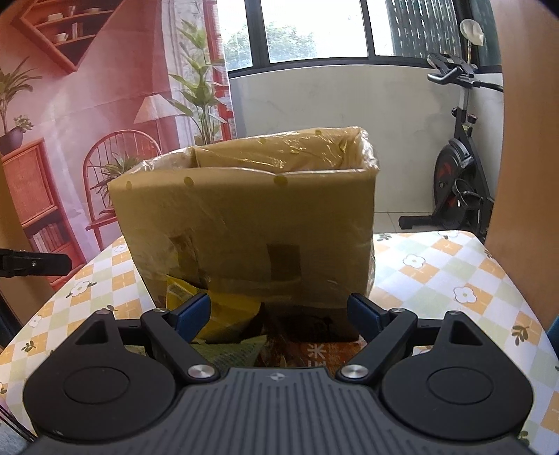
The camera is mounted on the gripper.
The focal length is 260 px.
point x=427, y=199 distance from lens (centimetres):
156.4
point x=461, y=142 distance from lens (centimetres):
100.9
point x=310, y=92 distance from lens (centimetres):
142.2
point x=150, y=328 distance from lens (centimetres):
7.5
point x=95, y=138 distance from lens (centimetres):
83.7
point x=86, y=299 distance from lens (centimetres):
41.2
